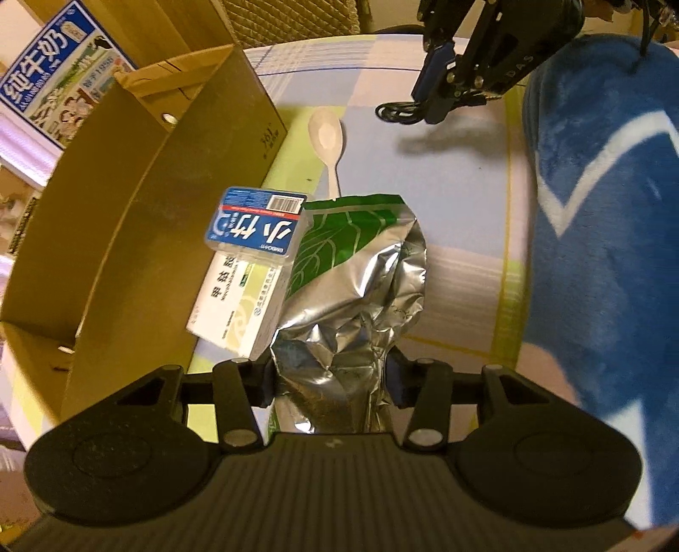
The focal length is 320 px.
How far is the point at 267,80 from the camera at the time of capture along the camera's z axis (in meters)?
0.35

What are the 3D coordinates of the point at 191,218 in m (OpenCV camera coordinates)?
(-0.116, -0.043, 0.226)

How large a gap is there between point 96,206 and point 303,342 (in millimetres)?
355

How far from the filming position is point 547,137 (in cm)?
16.3

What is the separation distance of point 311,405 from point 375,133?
0.847 ft

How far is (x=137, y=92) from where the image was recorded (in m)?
0.27

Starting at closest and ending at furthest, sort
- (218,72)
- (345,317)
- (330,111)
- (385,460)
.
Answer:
(385,460) < (345,317) < (218,72) < (330,111)

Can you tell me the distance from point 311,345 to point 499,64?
0.17 m

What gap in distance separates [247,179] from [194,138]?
0.08 m

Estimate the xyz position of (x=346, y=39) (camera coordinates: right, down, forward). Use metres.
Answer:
(0.010, -0.324, 0.349)

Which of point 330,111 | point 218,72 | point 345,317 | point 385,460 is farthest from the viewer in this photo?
point 330,111

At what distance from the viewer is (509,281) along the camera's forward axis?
21.6 centimetres

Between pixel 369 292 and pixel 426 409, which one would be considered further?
pixel 369 292

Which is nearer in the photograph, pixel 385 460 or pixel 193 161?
pixel 385 460

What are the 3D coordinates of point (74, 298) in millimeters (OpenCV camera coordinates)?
(-332, 32, 288)

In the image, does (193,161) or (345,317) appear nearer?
(345,317)

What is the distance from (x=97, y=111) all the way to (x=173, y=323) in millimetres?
280

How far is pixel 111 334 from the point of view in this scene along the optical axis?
6.70 inches

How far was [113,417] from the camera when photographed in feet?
0.18

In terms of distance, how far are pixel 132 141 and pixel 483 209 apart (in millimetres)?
413

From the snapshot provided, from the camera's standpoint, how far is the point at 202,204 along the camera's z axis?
232 millimetres

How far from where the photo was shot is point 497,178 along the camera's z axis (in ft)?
0.79

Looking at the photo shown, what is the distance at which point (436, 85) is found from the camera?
0.16m
